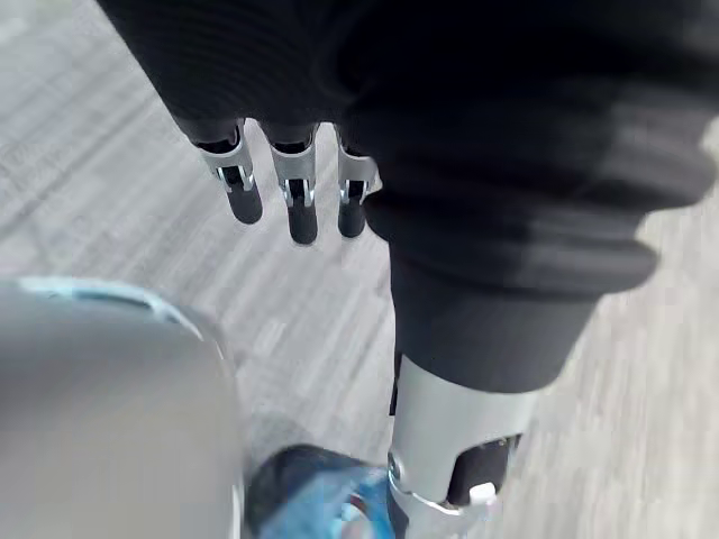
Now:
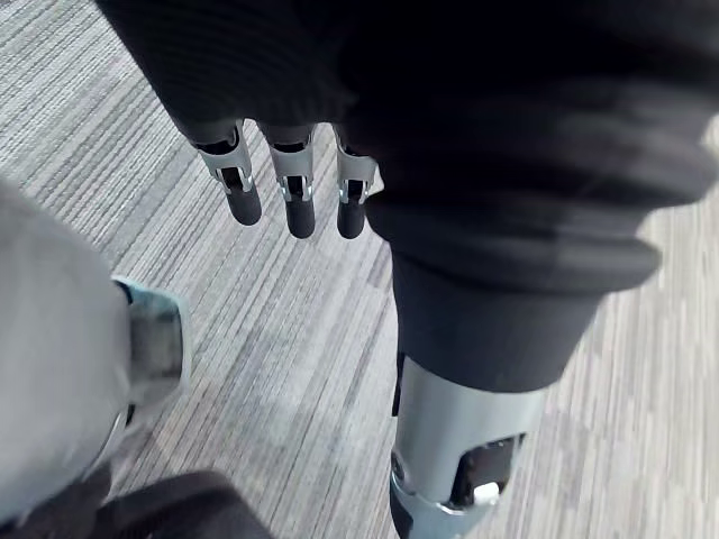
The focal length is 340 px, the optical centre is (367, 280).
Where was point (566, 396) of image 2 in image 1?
hidden
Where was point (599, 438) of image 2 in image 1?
[536, 427]
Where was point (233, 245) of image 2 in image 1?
[290, 262]
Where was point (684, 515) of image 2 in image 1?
[608, 502]
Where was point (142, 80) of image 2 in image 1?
hidden
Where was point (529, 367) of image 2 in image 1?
on the gripper
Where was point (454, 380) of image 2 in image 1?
on the gripper
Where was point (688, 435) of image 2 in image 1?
[616, 438]
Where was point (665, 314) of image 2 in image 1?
[605, 339]
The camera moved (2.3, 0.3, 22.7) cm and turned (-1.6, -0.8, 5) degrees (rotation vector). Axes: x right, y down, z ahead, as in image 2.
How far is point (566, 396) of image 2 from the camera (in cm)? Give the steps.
In image 1: hidden, so can't triangulate
Estimated depth ≈ 68.8 cm
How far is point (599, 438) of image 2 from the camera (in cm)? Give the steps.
In image 1: (536, 427)
Lens distortion: small
Corrected for the turn = (536, 427) rotated by (1.6, 0.8, -5) degrees = (552, 402)
Parallax in x = 552 - 599 = -47 px
Pixels from centre = 552 - 367 = 185 px
Depth = (focal length × move right - pixels from centre × move ahead) / parallax = (340 × 2.3 - 185 × 22.7) / (-47) = (782 - 4199.5) / (-47) = -3417.5 / (-47) = 72.7 cm
